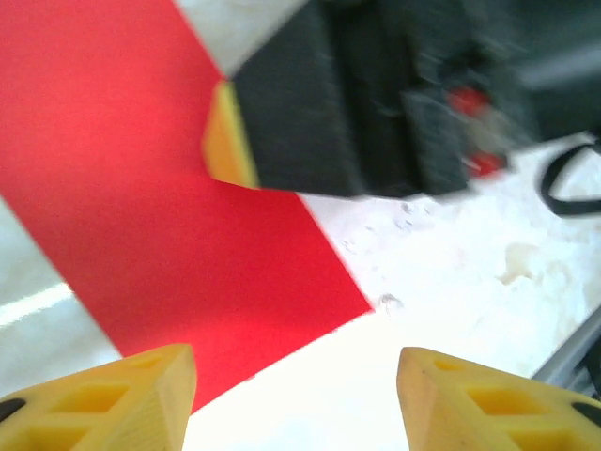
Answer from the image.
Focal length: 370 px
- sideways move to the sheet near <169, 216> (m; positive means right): -0.05
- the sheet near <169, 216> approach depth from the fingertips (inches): 3
